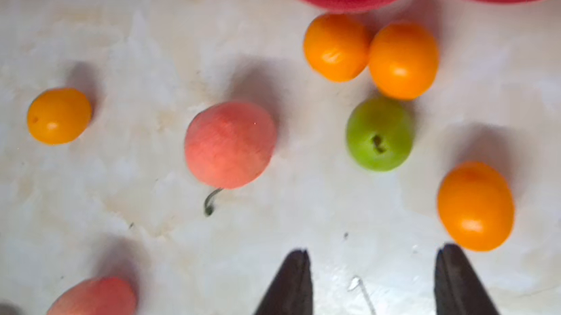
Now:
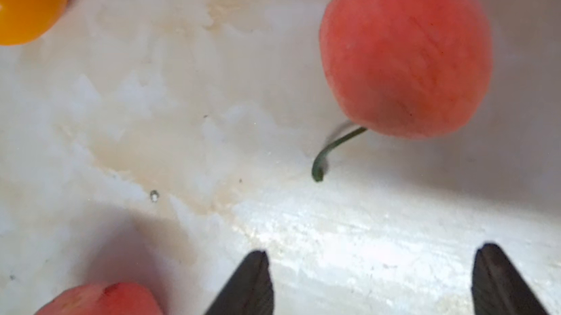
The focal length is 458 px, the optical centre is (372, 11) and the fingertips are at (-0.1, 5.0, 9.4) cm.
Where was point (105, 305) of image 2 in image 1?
[100, 284]
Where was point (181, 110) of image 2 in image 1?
[144, 177]
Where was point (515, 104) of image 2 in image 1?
[302, 169]
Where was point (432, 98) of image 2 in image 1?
[242, 168]
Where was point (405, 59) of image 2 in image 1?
[229, 148]
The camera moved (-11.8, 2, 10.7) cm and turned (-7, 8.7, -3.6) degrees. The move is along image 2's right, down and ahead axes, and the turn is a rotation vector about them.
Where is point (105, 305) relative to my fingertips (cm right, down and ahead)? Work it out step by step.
Match in image 1: (100, 284)
Lens distortion: small
Corrected for the turn = (100, 284) rotated by (7, -8.7, 3.6) degrees = (2, 218)
Parallax in x = 2 - 105 = -103 px
Pixels from centre = 2 - 372 = -370 px
Depth = (focal length * move right - pixels from centre * move ahead) / parallax = (458 * (-11.8) - (-370) * 10.7) / (-103) = (-5404.4 - (-3959)) / (-103) = -1445.4 / (-103) = 14.0 cm
Right of the camera: about -8.2 cm
Down from the camera: about 8.5 cm
Offset = (right, down, depth) - fingertips = (-8.2, 8.5, 14.0) - (-0.1, 5.0, 9.4) = (-8.1, 3.5, 4.6) cm
Would closing now pinch that exact spot? no
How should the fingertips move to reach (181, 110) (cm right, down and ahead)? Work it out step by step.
Match in image 1: (144, 177)
Lens distortion: small
Corrected for the turn = (144, 177) rotated by (7, -8.7, 3.6) degrees = (51, 111)
Parallax in x = 51 - 181 = -130 px
Pixels from centre = 51 - 372 = -321 px
Depth = (focal length * move right - pixels from centre * move ahead) / parallax = (458 * (-11.8) - (-321) * 10.7) / (-130) = (-5404.4 - (-3434.7)) / (-130) = -1969.7 / (-130) = 15.2 cm
Right of the camera: about -6.4 cm
Down from the camera: about 3.1 cm
Offset = (right, down, depth) - fingertips = (-6.4, 3.1, 15.2) - (-0.1, 5.0, 9.4) = (-6.3, -1.9, 5.8) cm
Would closing now pinch that exact spot? no
